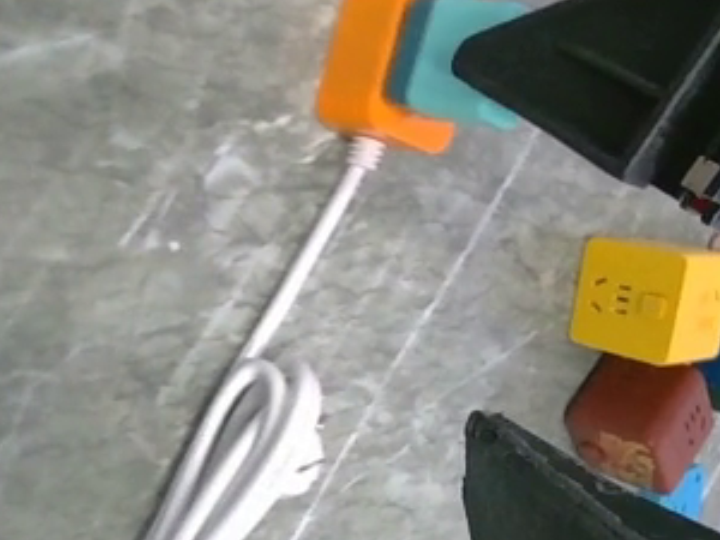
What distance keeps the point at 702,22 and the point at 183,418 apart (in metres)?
0.220

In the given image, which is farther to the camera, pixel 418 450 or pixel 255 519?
pixel 418 450

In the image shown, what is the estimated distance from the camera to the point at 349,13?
368mm

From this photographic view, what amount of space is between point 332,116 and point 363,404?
134 millimetres

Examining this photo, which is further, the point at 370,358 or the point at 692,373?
the point at 692,373

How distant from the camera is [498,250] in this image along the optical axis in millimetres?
478

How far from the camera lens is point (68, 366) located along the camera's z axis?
312 mm

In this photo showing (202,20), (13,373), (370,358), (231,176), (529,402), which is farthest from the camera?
(529,402)

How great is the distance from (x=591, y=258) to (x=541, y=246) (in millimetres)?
45

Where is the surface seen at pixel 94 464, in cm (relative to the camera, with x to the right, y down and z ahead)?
(-9.6, 7.0, 32.8)

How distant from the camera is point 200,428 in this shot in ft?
1.162

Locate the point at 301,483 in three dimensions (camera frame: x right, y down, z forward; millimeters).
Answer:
(-25, 92, 399)

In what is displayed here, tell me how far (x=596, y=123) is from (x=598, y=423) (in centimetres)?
29.6

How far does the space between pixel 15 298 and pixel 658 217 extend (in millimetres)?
416

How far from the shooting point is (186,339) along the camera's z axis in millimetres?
348

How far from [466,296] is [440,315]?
0.020 m

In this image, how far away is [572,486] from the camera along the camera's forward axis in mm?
110

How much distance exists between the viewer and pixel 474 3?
34.7 cm

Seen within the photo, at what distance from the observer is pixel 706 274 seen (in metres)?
0.512

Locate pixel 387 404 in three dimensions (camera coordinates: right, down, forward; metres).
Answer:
(0.012, 0.063, 0.441)

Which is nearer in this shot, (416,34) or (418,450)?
(416,34)

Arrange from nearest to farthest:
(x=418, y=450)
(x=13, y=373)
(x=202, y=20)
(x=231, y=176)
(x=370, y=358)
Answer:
(x=13, y=373) → (x=202, y=20) → (x=231, y=176) → (x=370, y=358) → (x=418, y=450)

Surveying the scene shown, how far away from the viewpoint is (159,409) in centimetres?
34.5
